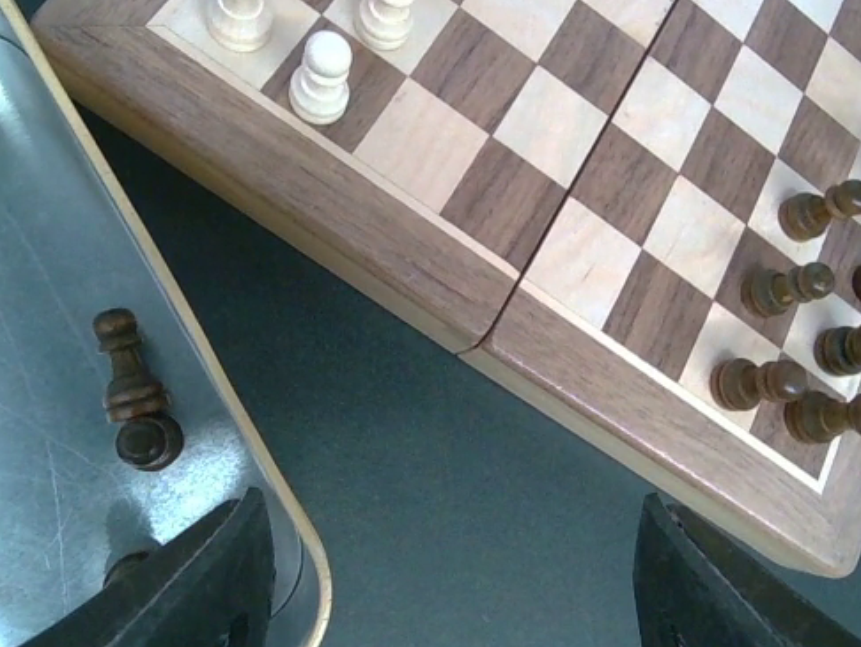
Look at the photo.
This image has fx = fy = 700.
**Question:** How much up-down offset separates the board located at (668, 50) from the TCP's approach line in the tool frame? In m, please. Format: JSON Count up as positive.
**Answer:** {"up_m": 0.05}

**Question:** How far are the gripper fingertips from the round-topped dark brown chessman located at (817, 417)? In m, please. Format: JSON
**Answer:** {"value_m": 0.16}

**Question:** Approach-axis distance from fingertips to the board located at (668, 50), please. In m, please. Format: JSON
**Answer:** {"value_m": 0.18}

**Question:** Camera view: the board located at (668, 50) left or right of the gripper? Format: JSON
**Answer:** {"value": "right"}

